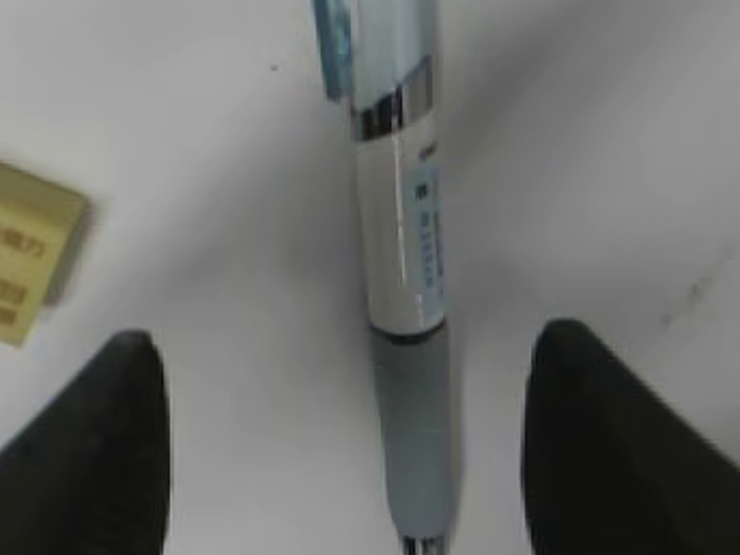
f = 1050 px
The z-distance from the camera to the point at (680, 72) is 143 mm.
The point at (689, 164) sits 151 mm from the camera.
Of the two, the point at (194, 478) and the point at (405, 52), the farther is the point at (194, 478).
